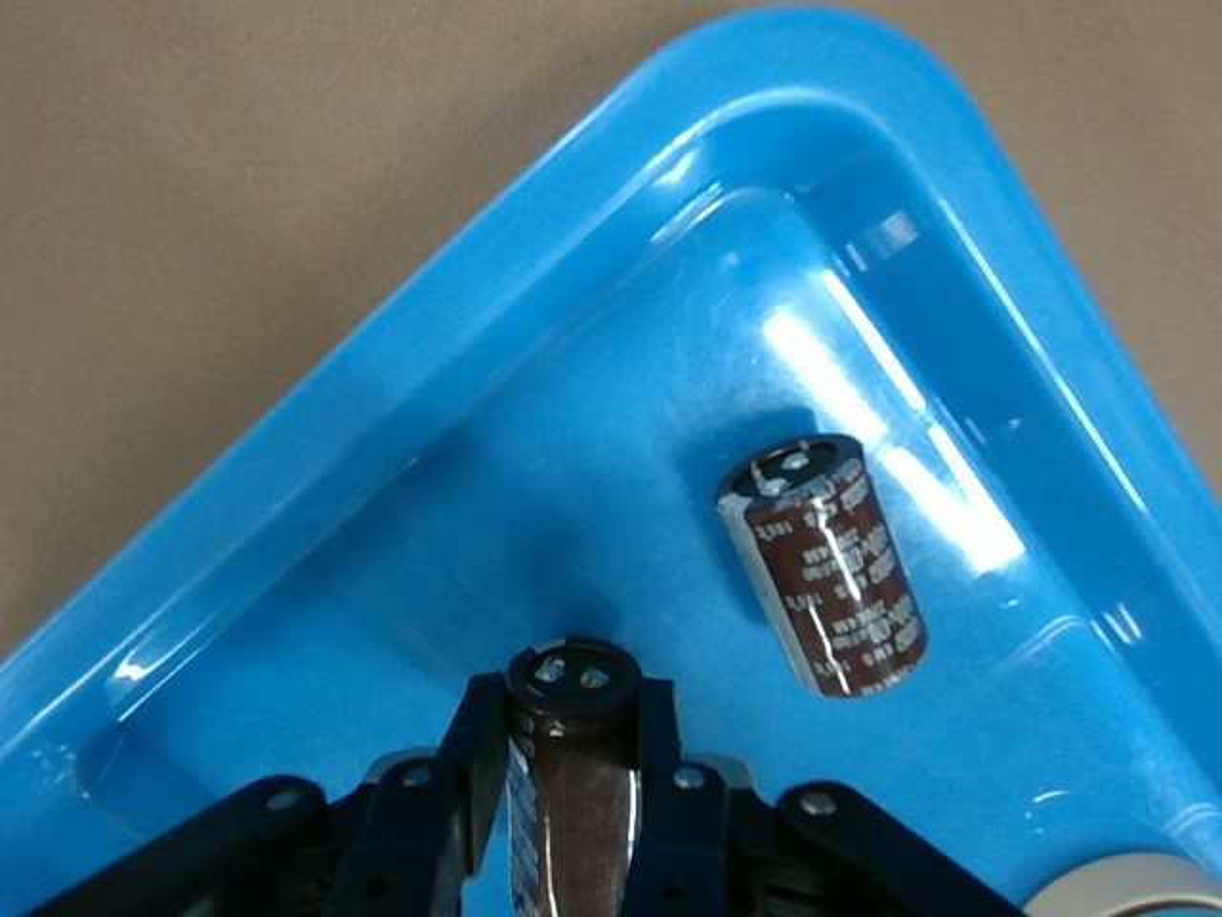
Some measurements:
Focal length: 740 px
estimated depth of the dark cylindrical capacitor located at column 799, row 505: 13.5 cm.
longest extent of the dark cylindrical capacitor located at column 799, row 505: 5.2 cm.
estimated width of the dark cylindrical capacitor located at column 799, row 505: 2.8 cm.
